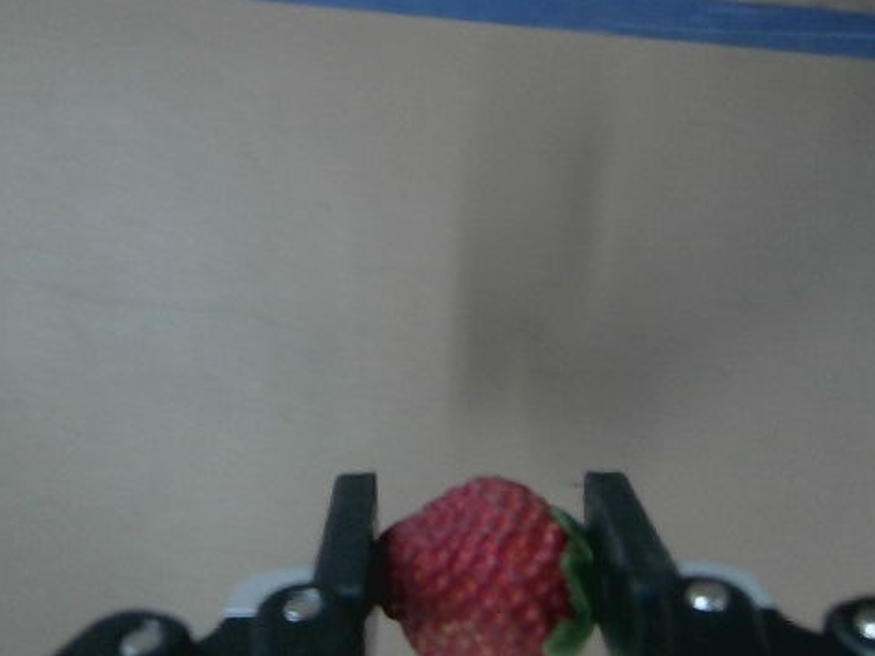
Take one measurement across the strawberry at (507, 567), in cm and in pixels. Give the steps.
Actual size ≈ 3.3 cm
Opposite edges: (377, 567), (590, 567)
Size in the image = 590 − 377 = 213 px
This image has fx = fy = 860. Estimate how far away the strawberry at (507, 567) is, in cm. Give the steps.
Distance from the camera = focal length × actual size ÷ size in the image = 860 × 3.3 ÷ 213 = 13.3 cm
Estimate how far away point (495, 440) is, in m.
0.20
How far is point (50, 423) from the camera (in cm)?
19.8
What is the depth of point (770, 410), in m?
0.20
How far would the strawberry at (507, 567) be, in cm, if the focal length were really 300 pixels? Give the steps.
Distance from the camera = focal length × actual size ÷ size in the image = 300 × 3.3 ÷ 213 = 4.6 cm
